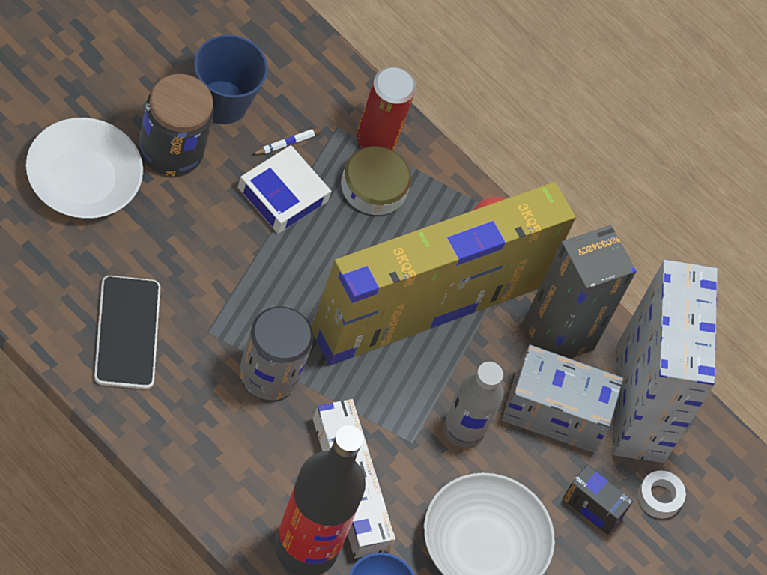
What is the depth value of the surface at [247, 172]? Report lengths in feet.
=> ~11.3 feet
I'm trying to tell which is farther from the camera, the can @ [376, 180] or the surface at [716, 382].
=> the surface at [716, 382]
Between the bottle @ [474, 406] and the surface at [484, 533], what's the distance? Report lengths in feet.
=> ~0.5 feet
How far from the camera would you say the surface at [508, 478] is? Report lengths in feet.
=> ~10.8 feet
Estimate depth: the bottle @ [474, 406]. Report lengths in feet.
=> ~10.6 feet
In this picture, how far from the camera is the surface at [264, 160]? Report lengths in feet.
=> ~11.4 feet
